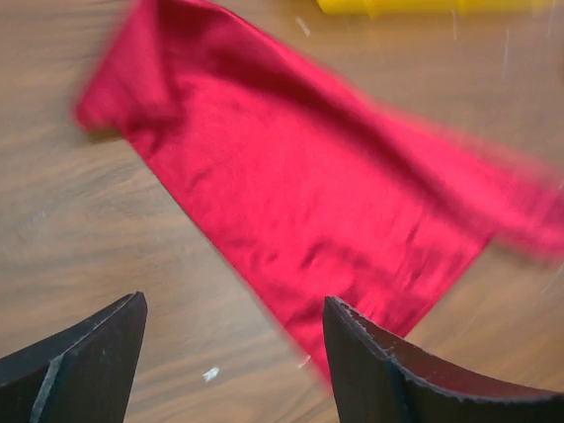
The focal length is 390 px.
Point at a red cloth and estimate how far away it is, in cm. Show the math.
Pixel: (323, 193)
Edges: (96, 73), (449, 286)
Size in pixels = √((449 − 96)² + (286 − 73)²) = 412 px
Actual size ≈ 39.3 cm
Distance = focal length × actual size ÷ size in pixels = 390 × 39.3 ÷ 412 = 37.2 cm
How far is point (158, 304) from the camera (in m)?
0.305
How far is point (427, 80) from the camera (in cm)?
40.3
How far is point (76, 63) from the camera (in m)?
0.284
